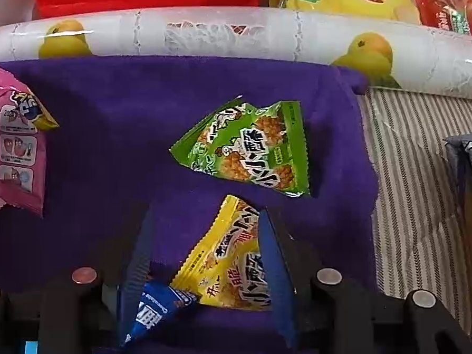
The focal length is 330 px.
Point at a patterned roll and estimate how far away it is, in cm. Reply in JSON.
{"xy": [227, 37], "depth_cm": 23.4}
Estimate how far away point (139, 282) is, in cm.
9.1
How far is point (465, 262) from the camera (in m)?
0.167
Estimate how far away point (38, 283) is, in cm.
17.5
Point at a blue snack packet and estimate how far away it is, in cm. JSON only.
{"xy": [156, 311], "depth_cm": 14.0}
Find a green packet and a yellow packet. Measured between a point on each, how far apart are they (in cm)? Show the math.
Green packet: at (248, 147), depth ≈ 18.7 cm
Yellow packet: at (232, 264), depth ≈ 14.9 cm
Difference in the image plane ≈ 5.6 cm
Depth difference = 18.7 - 14.9 = 3.8 cm
Straight-line distance = sqrt(difference in the image plane^2 + depth difference^2) = sqrt(5.6^2 + 3.8^2) = 6.8 cm
